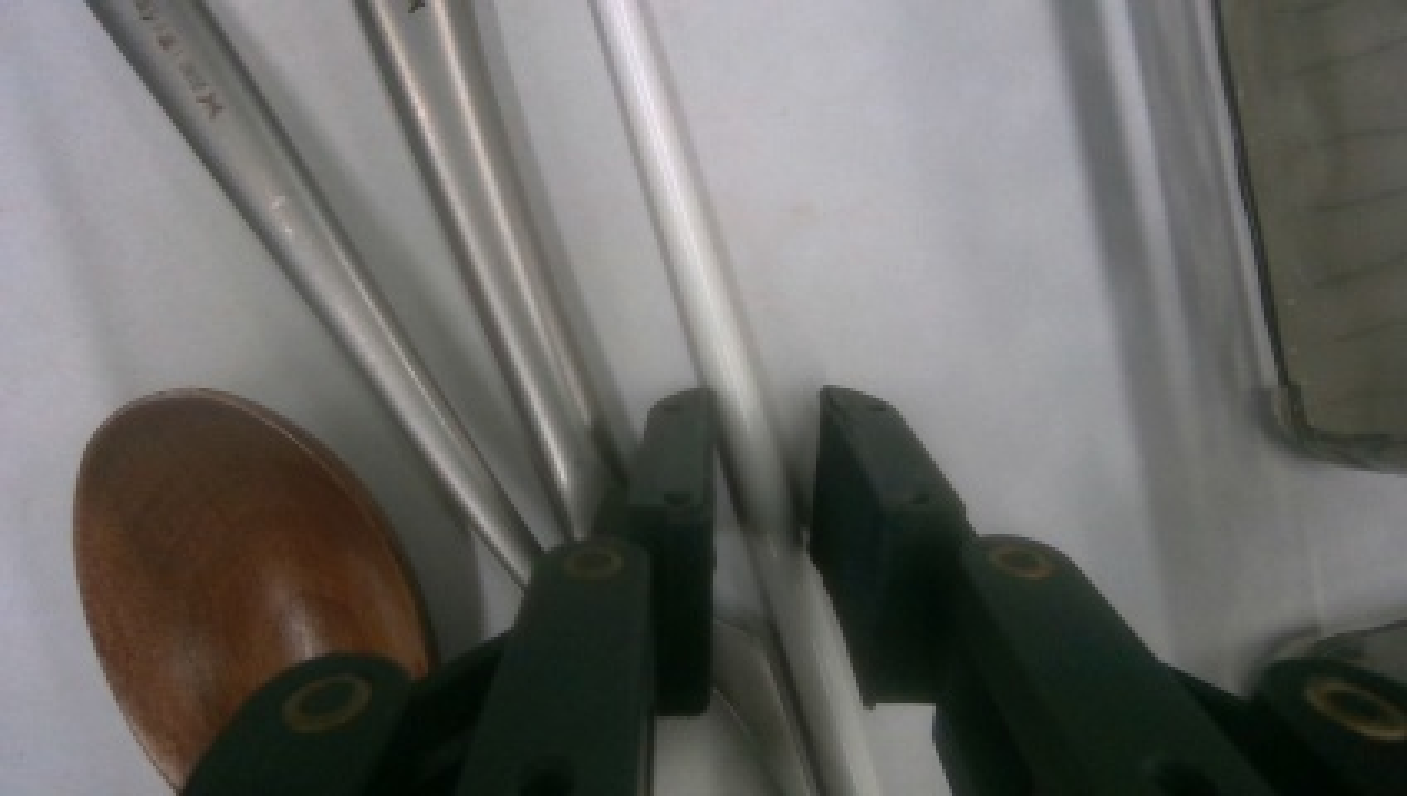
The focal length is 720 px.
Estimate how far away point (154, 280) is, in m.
0.103
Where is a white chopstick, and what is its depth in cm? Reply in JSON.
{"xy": [675, 184], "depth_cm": 10.7}
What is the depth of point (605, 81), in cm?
10.5
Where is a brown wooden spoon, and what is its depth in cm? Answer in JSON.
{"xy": [214, 565], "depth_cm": 8.9}
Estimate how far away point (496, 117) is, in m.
0.103
